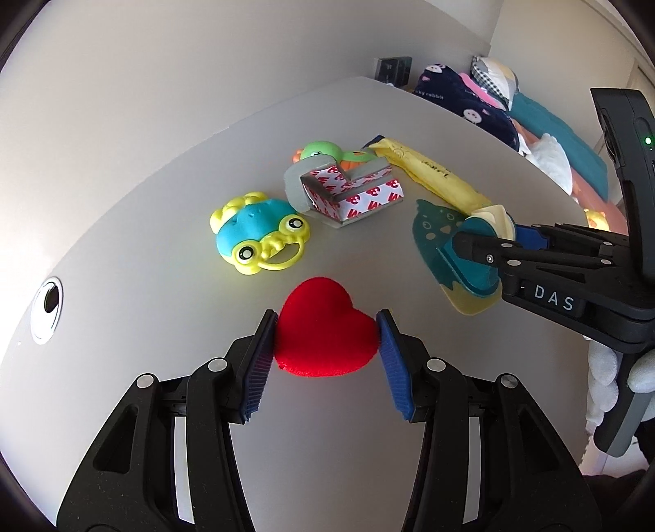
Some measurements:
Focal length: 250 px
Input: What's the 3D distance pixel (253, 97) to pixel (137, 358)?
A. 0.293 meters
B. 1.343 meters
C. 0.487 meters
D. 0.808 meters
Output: A. 0.293 meters
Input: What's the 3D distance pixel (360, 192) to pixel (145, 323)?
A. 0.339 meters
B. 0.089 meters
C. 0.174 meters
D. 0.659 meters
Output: C. 0.174 meters
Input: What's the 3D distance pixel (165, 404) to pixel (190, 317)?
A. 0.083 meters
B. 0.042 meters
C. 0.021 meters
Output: A. 0.083 meters
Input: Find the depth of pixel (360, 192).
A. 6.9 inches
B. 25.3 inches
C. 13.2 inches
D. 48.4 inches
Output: A. 6.9 inches
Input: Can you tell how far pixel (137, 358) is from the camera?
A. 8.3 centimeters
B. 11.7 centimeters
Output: B. 11.7 centimeters
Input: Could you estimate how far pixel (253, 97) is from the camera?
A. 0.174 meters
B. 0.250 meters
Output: B. 0.250 meters
